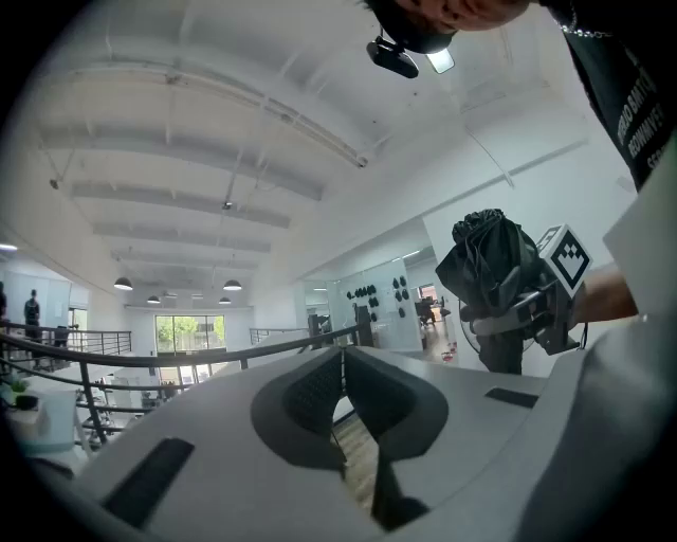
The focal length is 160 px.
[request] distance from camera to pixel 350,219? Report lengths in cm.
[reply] 242.9 cm
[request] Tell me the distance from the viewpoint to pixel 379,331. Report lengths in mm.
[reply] 4098 mm
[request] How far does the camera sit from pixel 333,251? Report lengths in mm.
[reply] 2708 mm
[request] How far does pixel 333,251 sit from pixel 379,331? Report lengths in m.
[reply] 2.693 m
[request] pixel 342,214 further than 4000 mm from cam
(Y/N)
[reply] N
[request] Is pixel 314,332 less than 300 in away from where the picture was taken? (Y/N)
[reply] Y
